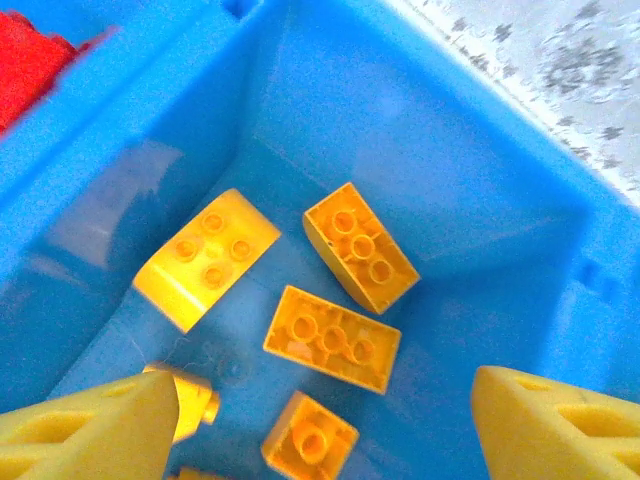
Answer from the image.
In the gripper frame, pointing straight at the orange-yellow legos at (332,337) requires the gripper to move down.
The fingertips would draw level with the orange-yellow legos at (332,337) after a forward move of 86 mm.
